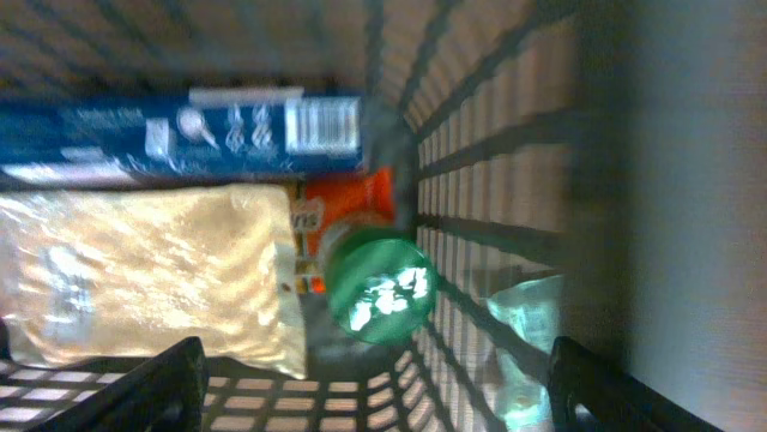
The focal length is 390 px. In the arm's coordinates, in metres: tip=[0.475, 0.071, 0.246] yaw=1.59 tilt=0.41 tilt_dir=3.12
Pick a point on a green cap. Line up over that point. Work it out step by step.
Green cap: pixel (381, 277)
Where the gripper would land: (377, 274)
Gap right in the image ≈ 0.003 m
Gap up in the image ≈ -0.002 m
Image right, in the arm's axes = (cos(yaw), sin(yaw)) = (cos(1.59), sin(1.59)) = (-0.019, 1.000)
Image up, in the arm's axes = (-sin(yaw), cos(yaw)) = (-1.000, -0.019)
Move = gap right · image right + gap up · image up = 0.003 · (-0.019, 1.000) + (-0.002) · (-1.000, -0.019) = (0.002, 0.003) m
New position = tip + move = (0.475, 0.071) + (0.002, 0.003) = (0.477, 0.074) m
Length of the move = √(0.002² + 0.003²) = 0.004 m
Lined up before the move (within 0.02 m)? 0.004 < 0.02, so yes
